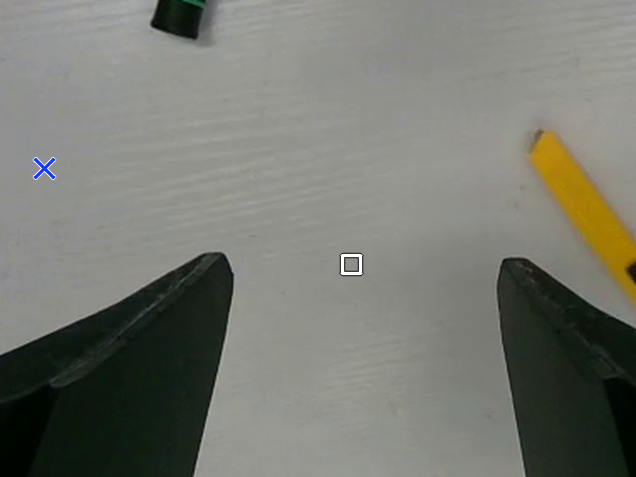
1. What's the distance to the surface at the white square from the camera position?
Approximately 26.6 centimetres
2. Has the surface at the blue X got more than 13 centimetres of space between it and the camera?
Yes
